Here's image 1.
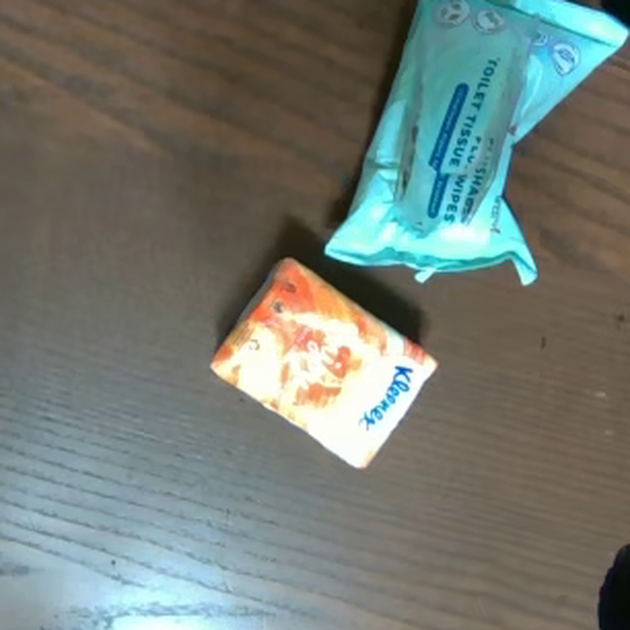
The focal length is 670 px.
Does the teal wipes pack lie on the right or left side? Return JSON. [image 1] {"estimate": "right"}
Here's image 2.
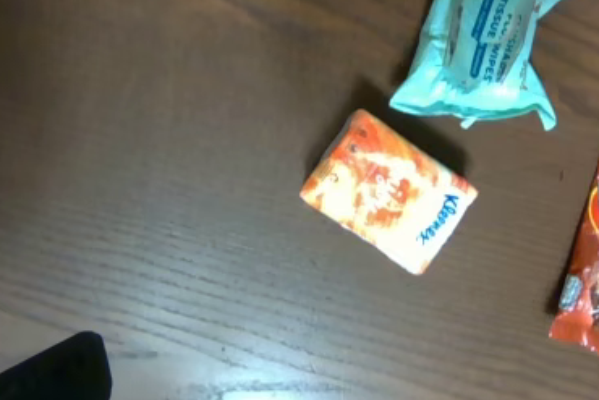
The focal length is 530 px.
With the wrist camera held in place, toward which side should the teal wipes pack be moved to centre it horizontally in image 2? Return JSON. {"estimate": "left"}
